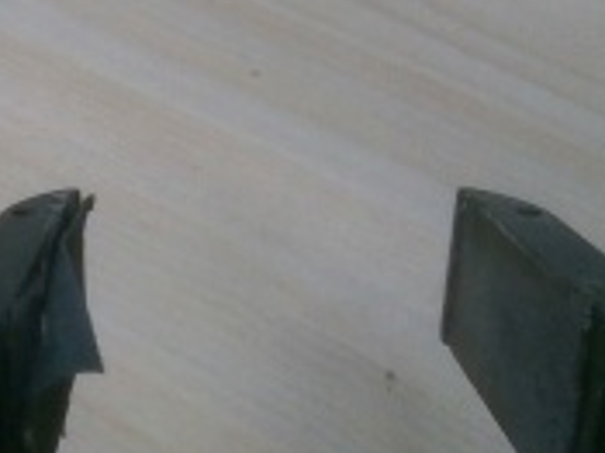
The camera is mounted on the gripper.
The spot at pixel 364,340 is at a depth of 156 mm.
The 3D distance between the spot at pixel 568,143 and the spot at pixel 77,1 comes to 124 mm.
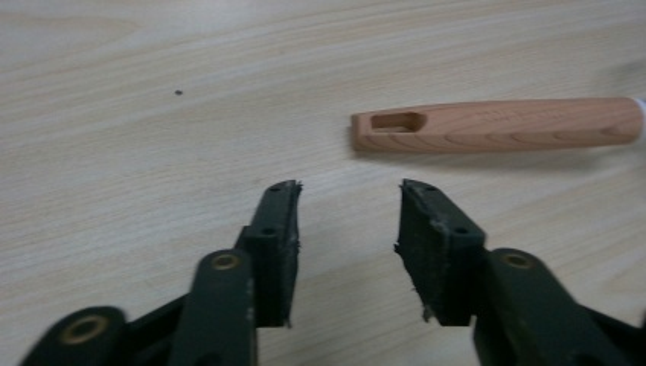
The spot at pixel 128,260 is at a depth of 128 mm.
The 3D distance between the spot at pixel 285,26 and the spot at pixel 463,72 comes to 95 mm.
